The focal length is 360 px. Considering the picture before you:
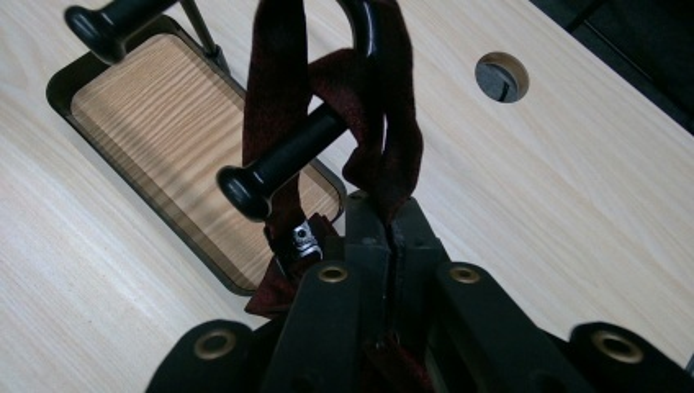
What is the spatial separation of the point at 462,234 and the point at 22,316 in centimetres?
30.5

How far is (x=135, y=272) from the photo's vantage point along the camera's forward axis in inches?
9.47

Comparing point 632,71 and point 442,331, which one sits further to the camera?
point 632,71

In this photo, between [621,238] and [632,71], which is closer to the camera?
[621,238]

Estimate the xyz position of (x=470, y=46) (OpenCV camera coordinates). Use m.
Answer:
(0.110, -0.132, 0.313)

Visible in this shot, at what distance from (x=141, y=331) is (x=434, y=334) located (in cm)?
22.9

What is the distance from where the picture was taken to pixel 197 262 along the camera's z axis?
0.808ft

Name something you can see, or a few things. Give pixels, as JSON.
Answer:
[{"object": "dark red strap", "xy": [385, 123]}]

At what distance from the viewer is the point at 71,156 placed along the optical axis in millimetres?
253

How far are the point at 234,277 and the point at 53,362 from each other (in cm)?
12.2

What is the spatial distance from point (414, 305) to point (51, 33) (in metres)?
0.34

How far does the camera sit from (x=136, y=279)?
0.786ft

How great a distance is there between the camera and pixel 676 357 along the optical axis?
271 millimetres

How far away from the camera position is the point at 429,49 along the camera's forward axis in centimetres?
30.7

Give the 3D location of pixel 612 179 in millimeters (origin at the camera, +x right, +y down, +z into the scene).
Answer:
(226, -14, 299)

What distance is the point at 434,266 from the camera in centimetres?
7.9

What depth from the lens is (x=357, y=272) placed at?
0.238ft

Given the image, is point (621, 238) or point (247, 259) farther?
point (621, 238)
